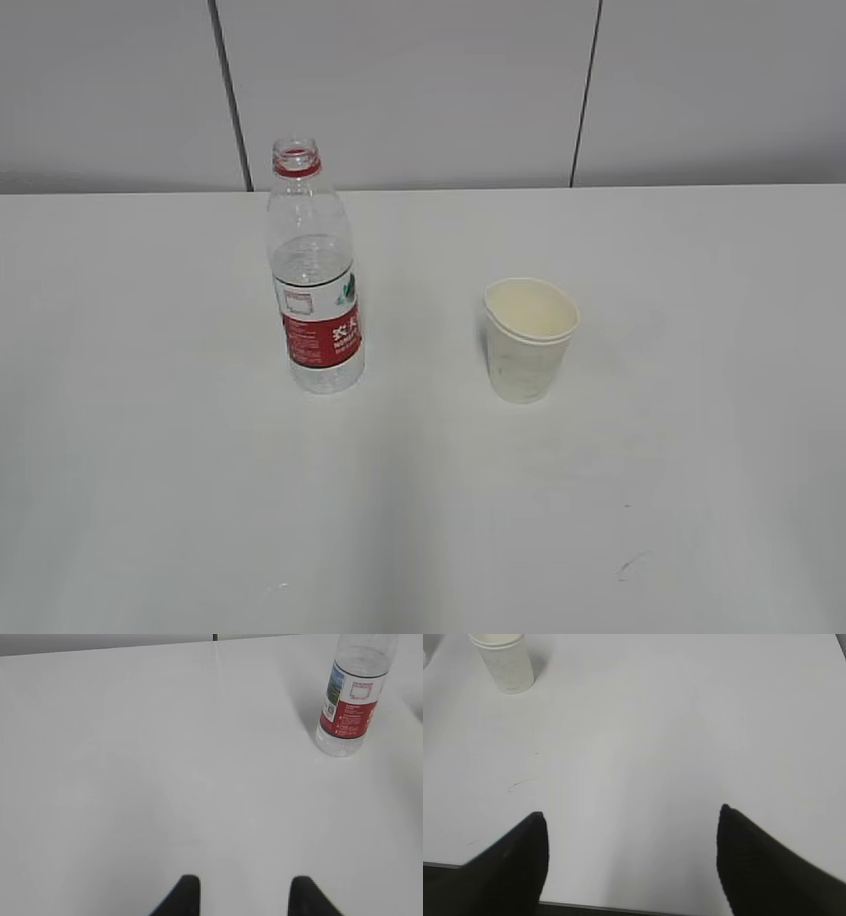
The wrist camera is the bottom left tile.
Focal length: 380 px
### The bottle at (351, 695), left of the hand or right of it? Answer in a sentence.
I'd say right.

### what's the forward distance to the bottle at (351, 695) from the fingertips along the gripper's axis
Tell me briefly.
Roughly 12.9 inches ahead of the tips.

